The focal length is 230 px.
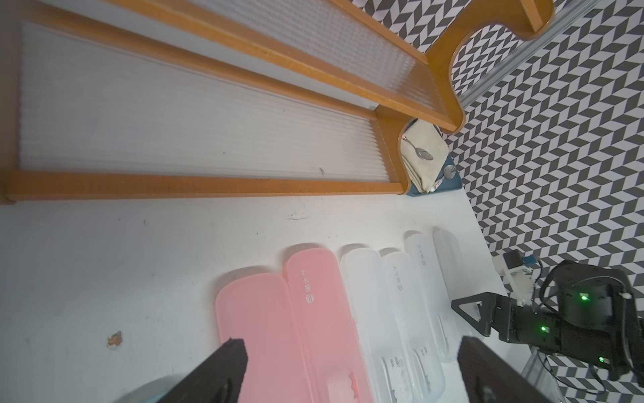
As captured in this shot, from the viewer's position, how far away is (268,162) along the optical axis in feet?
1.046

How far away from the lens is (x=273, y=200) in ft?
1.029

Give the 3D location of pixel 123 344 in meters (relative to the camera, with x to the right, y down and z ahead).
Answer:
(-0.179, 0.099, 0.185)

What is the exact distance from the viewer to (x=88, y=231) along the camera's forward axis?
0.196m

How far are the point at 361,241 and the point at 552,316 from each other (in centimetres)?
28.9

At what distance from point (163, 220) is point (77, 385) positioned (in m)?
0.129

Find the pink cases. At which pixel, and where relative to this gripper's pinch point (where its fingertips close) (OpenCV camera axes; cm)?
[314, 331], offset (-3.3, 8.4, 18.4)

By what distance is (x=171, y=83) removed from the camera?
27.5cm

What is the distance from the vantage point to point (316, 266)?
0.305m

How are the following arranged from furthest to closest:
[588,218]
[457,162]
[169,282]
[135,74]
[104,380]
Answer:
1. [457,162]
2. [588,218]
3. [135,74]
4. [169,282]
5. [104,380]

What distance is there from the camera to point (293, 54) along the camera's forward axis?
7.29 inches

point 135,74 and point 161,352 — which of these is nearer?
point 161,352

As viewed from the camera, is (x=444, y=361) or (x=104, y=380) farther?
(x=444, y=361)

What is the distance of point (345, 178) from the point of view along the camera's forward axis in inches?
15.90

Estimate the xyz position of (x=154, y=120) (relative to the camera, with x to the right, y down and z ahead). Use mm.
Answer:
(-208, -99, 251)

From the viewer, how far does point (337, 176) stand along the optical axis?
39.4cm

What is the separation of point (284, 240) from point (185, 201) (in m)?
0.120

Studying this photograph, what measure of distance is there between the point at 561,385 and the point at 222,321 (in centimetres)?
87.6
